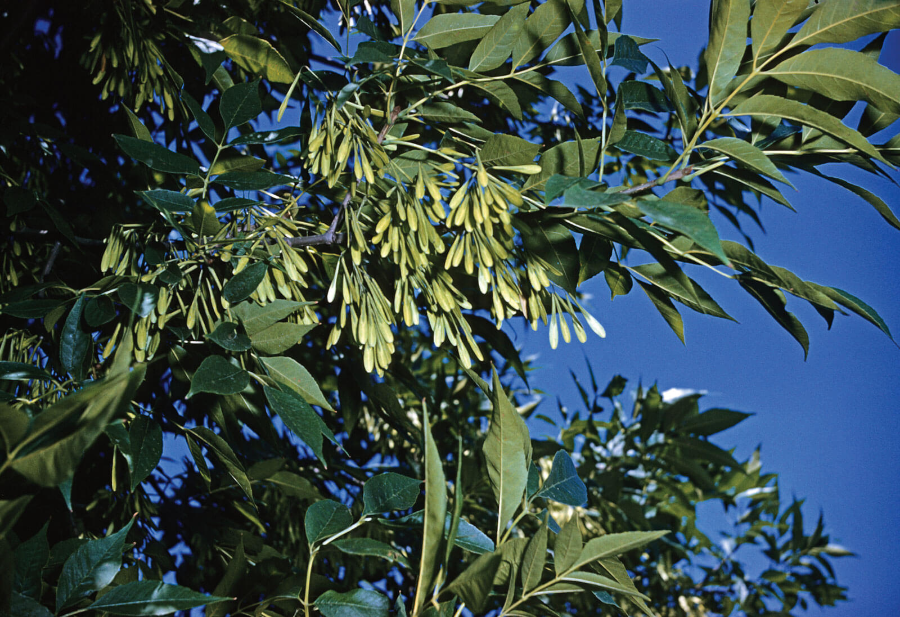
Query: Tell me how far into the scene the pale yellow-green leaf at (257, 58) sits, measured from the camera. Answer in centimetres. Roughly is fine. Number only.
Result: 59
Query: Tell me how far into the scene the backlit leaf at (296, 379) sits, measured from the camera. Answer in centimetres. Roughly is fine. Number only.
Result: 49
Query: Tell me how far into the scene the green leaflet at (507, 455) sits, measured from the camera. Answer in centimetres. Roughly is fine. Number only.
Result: 41
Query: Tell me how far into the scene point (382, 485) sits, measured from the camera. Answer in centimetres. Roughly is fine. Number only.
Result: 48
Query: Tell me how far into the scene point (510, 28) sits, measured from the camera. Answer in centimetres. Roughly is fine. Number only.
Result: 52
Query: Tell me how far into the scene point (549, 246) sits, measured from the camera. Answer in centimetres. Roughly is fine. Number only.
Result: 51
